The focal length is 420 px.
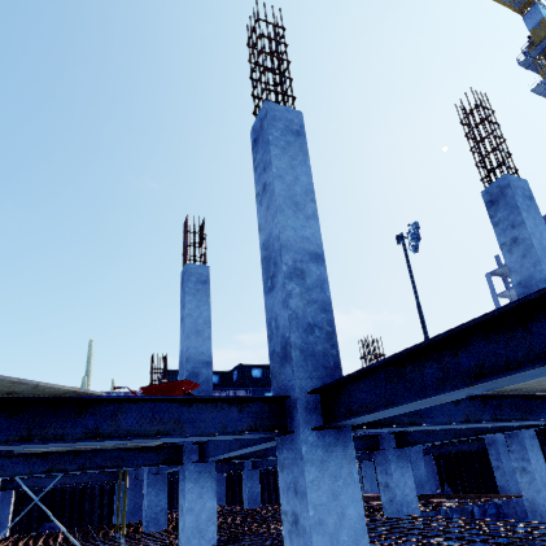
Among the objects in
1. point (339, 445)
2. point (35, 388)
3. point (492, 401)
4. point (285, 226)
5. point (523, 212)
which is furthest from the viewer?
point (523, 212)

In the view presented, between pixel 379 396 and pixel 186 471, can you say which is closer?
pixel 379 396

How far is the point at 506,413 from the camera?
5653 mm

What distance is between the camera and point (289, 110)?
6.20 meters

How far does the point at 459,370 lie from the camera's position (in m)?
2.73

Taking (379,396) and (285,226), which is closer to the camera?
(379,396)

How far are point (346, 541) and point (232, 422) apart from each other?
1521 millimetres

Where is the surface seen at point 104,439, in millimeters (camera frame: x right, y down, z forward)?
(-1425, 1409, 3437)

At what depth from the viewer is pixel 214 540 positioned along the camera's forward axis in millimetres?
7632

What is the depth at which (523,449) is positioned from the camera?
11953 millimetres

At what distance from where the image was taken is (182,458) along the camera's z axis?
8309 mm

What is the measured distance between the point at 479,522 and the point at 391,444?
2733mm

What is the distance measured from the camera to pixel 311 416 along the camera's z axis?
415 centimetres

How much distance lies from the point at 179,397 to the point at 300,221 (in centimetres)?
263

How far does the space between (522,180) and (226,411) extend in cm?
740

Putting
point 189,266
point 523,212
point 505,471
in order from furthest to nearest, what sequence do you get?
1. point 505,471
2. point 189,266
3. point 523,212

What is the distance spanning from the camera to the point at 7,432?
3314mm

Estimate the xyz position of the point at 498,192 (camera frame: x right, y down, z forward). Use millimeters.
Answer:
(4369, -1536, 8128)

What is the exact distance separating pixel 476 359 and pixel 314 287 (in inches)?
96.8

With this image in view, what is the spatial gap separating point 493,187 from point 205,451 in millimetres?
7623

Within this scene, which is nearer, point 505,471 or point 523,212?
point 523,212

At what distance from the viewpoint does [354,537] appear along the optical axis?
377 centimetres

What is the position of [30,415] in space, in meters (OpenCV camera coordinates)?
(-2.04, 1.21, 3.43)
